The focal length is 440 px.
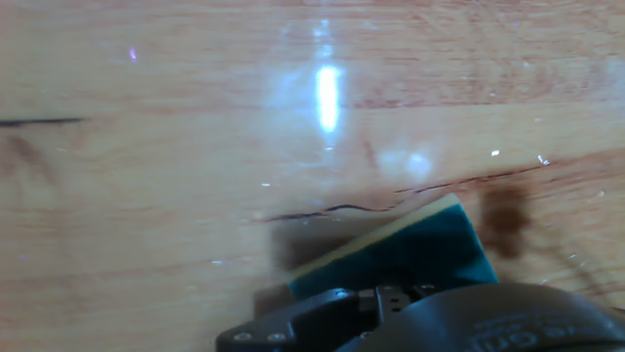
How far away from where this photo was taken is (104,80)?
23.2 cm

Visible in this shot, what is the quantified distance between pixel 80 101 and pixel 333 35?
137 millimetres

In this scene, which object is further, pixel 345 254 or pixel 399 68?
pixel 399 68

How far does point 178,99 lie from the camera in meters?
0.233

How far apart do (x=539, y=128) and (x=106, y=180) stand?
9.18 inches

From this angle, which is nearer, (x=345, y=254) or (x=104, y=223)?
(x=345, y=254)

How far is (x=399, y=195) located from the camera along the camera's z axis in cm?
24.0

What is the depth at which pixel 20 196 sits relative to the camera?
0.233 metres

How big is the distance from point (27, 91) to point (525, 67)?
0.864 feet

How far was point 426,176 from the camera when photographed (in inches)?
9.43

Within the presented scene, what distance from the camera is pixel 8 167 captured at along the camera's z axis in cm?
23.3

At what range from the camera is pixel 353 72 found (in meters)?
0.235

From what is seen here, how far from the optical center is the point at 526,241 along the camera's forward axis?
0.797ft

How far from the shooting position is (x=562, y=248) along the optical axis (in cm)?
24.4

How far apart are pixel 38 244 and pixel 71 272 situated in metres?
0.023

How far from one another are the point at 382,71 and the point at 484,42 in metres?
0.057

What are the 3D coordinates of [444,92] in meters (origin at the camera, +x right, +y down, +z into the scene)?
(0.068, -0.046, 0.237)

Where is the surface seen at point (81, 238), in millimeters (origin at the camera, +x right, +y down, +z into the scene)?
(-126, 32, 236)

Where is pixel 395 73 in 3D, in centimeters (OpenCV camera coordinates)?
(4.1, -5.5, 23.6)

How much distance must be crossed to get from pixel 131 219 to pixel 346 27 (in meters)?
0.153
